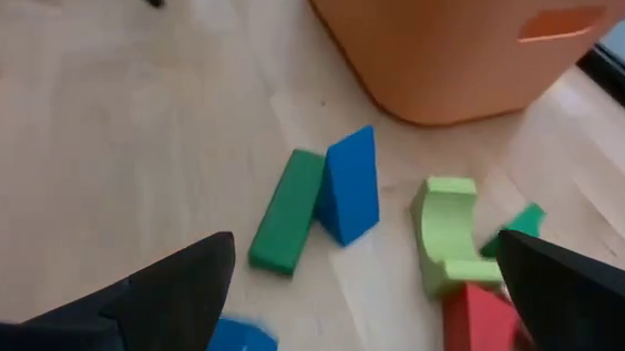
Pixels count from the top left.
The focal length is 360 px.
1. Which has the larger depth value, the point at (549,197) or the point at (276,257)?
the point at (549,197)
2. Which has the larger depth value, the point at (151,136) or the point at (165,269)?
the point at (151,136)
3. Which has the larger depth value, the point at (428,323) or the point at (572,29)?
the point at (572,29)
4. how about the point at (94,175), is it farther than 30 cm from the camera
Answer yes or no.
no
